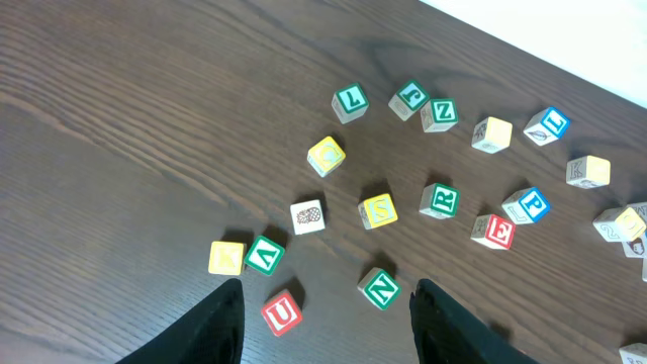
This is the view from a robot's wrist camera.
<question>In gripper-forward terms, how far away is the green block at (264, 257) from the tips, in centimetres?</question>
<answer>~18.5 centimetres</answer>
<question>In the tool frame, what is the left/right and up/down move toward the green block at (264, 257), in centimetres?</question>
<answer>left 6.0 centimetres / down 13.5 centimetres</answer>
